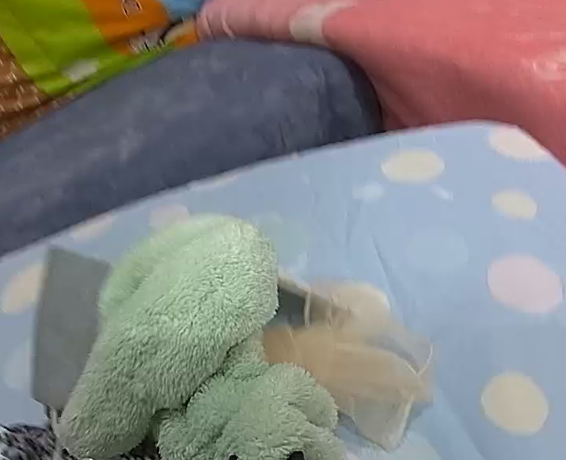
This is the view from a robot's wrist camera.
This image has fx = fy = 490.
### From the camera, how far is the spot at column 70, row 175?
roughly 22.3 in

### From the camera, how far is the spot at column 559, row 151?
roughly 15.9 in

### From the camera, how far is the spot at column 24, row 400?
roughly 11.2 in

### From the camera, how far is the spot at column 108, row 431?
roughly 5.2 in

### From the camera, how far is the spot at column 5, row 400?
roughly 11.4 in

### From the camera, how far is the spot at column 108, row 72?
roughly 34.5 in

